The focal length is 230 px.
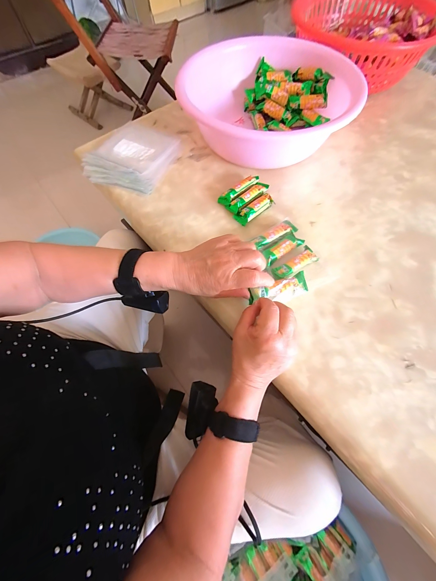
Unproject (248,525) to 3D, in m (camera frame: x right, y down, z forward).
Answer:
(0.038, 0.296, 0.291)

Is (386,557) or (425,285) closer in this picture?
(425,285)

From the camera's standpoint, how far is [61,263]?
0.287 meters

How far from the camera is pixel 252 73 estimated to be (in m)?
0.537

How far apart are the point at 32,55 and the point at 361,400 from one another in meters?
2.055

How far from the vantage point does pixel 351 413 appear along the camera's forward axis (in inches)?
11.63

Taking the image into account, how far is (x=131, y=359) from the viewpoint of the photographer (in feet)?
1.342

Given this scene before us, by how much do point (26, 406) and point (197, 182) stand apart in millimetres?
432

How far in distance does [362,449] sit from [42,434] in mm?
339

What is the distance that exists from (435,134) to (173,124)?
597 mm

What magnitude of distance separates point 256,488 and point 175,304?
2.069ft

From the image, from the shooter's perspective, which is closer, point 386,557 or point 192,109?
point 192,109

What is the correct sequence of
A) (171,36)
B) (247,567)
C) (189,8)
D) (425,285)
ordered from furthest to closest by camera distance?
(189,8) > (171,36) > (247,567) > (425,285)

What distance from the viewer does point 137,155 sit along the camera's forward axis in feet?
1.600

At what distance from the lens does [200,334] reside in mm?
855

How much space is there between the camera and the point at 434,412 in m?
0.295

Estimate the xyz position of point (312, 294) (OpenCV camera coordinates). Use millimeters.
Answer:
(147, 6, 359)

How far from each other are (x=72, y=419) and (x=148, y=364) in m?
0.231

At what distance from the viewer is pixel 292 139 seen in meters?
0.381

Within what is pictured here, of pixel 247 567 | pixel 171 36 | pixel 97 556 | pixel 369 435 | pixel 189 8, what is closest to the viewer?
pixel 97 556

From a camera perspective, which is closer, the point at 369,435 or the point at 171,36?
the point at 369,435

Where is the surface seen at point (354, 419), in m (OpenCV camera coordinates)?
(0.173, 0.163, 0.292)

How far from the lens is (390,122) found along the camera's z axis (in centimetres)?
54.0
